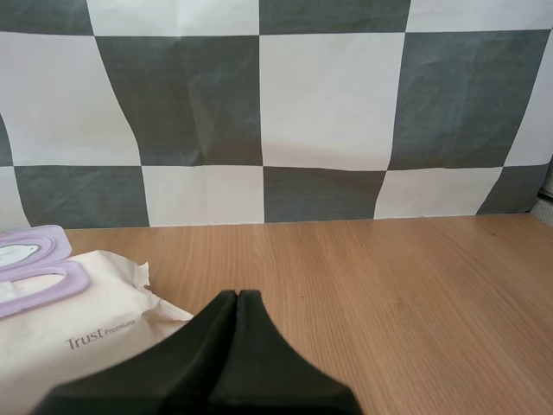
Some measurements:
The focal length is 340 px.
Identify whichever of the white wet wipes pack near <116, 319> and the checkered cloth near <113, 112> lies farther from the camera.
the checkered cloth
